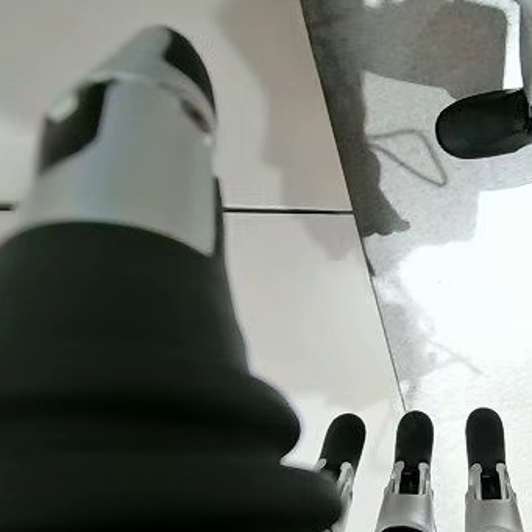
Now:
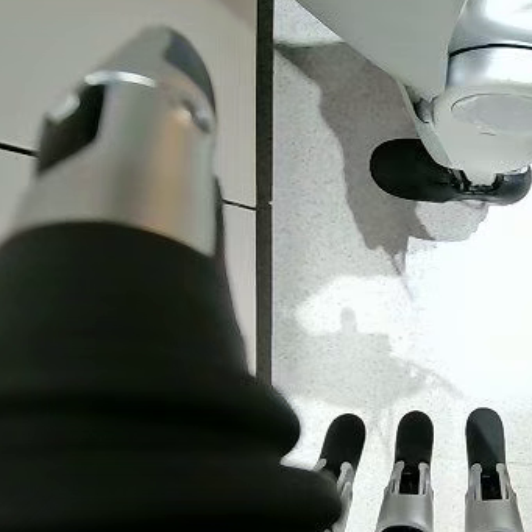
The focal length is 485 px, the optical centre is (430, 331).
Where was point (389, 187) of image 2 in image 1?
[458, 151]
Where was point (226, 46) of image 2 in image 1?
[292, 56]
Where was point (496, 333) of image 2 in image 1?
out of view
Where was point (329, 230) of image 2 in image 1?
[409, 211]
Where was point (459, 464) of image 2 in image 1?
out of view
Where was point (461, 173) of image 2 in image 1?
out of view
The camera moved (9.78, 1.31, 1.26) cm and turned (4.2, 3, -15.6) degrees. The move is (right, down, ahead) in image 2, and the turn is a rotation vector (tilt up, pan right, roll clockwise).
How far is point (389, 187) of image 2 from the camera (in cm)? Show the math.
Match in image 1: (458, 151)
Lens distortion: small
With the camera's turn undone = (458, 151) rotated by (-4.2, -3, 15.6) degrees = (474, 201)
Disparity in x = 474 − 389 = 85 px
Pixels from centre = 474 − 430 = 44 px
Depth = (focal length × move right − pixels from centre × move ahead) ÷ disparity = (485 × 9.78 − 44 × 1.26) ÷ 85 = (4743.3 − 55.44) ÷ 85 = 4687.86 ÷ 85 = 55.2 cm
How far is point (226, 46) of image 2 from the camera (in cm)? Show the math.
Match in image 1: (292, 56)
Lens distortion: too large to triangulate
Depth ≈ 43.8 cm
